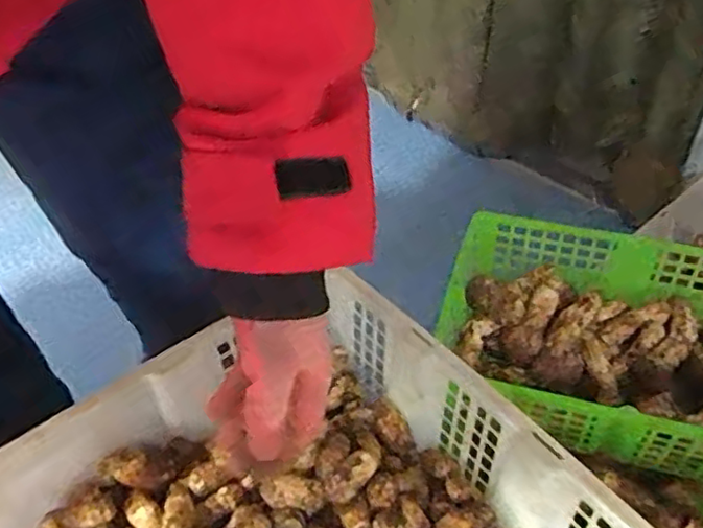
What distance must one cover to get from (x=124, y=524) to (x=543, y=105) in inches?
43.65

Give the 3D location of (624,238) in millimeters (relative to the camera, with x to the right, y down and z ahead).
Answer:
(288, -27, 704)

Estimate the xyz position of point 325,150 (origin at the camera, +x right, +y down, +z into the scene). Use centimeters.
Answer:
(-1.4, -6.2, 36.7)

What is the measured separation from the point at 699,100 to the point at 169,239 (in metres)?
0.905

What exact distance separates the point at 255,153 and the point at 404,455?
1.003 ft

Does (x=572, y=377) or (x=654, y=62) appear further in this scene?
(x=654, y=62)

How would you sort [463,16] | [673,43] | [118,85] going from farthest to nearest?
[463,16]
[673,43]
[118,85]

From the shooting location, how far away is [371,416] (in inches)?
22.31

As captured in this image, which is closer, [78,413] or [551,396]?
[78,413]

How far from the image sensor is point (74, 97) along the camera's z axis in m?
0.502

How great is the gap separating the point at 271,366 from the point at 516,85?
110.0cm

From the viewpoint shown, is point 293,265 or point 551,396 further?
point 551,396

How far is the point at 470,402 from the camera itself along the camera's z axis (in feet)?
1.607

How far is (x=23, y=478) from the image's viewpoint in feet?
1.526

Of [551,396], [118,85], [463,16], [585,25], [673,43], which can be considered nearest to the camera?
[118,85]

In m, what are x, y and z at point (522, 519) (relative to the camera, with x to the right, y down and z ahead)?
(0.121, 0.179, 0.470)

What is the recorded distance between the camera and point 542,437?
17.68 inches

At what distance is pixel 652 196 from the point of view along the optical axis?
4.116 feet

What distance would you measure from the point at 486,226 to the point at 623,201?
70.0 centimetres

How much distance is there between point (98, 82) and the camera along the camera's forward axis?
0.502 m

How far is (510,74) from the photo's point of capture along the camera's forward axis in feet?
4.336

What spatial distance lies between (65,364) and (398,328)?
36.8 cm

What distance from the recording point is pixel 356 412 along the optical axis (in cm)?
57.1
